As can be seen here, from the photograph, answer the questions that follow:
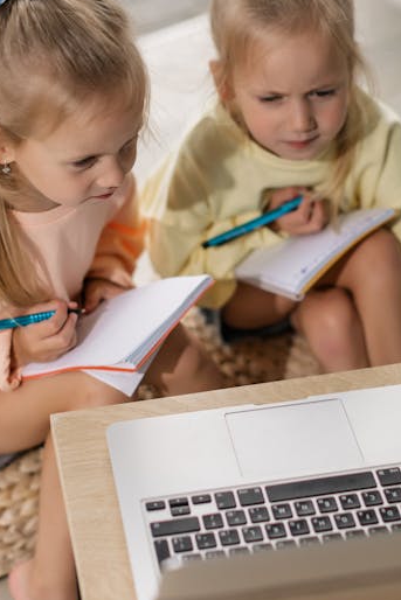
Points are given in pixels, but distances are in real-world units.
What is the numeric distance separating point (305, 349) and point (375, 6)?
1.14 meters

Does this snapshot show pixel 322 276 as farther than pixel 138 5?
No

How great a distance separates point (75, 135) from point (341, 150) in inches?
18.0

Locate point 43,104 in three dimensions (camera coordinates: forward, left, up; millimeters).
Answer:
(1113, 157, 196)

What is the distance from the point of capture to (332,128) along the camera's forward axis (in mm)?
1363

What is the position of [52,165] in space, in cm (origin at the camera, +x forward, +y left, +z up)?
(116, 15, 14)

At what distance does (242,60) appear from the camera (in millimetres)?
1330

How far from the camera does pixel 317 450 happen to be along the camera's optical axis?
3.44 ft

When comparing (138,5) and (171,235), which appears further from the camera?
(138,5)

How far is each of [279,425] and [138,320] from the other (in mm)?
244

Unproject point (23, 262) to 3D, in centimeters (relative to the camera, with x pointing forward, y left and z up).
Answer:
(126, 20, 4)

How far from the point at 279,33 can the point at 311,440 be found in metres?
0.50

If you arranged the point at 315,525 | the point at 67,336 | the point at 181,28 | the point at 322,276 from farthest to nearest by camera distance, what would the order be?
the point at 181,28
the point at 322,276
the point at 67,336
the point at 315,525

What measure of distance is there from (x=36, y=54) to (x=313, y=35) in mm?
357

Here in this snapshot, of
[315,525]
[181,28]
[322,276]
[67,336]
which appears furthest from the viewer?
[181,28]

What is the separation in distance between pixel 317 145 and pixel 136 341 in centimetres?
37

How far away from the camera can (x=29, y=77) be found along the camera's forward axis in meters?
1.10

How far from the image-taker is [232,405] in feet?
3.60

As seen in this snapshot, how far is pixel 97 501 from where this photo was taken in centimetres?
100

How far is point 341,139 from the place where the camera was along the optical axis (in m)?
1.45

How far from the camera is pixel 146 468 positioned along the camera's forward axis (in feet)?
3.36

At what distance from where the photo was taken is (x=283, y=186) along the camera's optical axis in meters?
1.49

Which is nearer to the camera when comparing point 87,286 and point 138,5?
point 87,286
